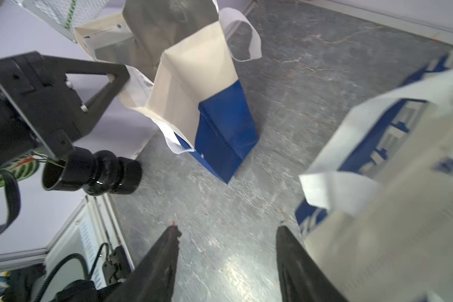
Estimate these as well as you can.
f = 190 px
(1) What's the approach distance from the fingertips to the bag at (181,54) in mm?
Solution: around 151mm
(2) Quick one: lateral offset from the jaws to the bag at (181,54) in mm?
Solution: left: 48mm
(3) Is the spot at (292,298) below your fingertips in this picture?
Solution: yes
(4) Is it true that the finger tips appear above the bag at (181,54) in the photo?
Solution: no
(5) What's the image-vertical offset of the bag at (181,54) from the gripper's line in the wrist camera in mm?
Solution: up: 66mm
